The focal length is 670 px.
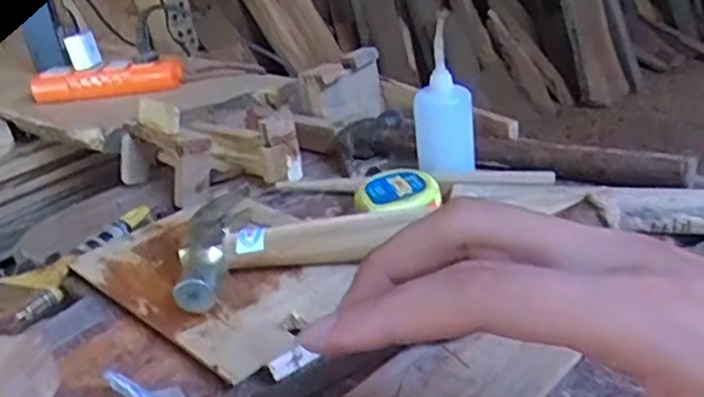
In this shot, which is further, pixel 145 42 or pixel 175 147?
pixel 145 42

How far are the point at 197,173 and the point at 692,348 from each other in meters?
0.527

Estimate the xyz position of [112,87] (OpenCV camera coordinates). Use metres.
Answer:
(-0.339, -0.157, 0.945)

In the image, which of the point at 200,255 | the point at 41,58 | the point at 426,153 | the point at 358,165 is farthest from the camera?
the point at 41,58

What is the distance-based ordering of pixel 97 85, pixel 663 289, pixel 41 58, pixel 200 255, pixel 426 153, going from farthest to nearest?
1. pixel 41 58
2. pixel 97 85
3. pixel 426 153
4. pixel 200 255
5. pixel 663 289

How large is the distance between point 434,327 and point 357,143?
1.673 feet

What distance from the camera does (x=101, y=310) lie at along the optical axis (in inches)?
19.10

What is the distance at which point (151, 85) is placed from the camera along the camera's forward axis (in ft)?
3.120

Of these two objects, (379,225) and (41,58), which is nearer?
(379,225)

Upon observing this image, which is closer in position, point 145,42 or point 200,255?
point 200,255

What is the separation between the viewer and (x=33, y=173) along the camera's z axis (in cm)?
94.0

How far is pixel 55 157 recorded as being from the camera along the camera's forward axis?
957 millimetres

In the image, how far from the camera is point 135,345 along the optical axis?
438 mm

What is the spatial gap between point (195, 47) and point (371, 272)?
2.505 meters

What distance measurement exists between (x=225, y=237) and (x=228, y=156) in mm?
251

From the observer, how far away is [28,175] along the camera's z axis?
3.073 feet

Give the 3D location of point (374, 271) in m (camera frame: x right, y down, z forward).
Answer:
(0.007, 0.024, 0.217)

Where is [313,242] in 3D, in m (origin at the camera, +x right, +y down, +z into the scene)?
(-0.026, 0.030, 0.456)

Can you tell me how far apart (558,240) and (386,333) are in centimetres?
5.9

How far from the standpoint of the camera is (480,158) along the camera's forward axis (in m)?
0.618

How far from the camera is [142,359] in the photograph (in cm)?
42.4

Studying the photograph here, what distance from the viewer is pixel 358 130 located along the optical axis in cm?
68.8

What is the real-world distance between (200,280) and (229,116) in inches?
14.19
